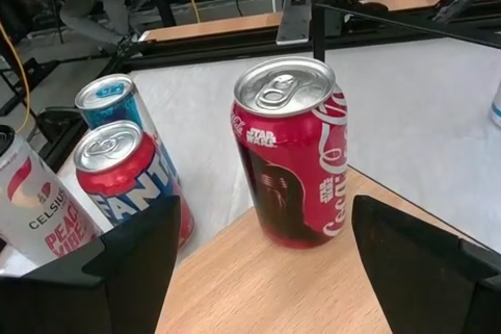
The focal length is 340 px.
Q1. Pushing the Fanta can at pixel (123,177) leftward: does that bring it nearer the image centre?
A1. no

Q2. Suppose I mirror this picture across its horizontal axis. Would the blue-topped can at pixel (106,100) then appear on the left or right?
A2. left

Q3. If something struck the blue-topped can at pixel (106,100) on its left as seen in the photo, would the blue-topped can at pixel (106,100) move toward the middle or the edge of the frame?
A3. the middle

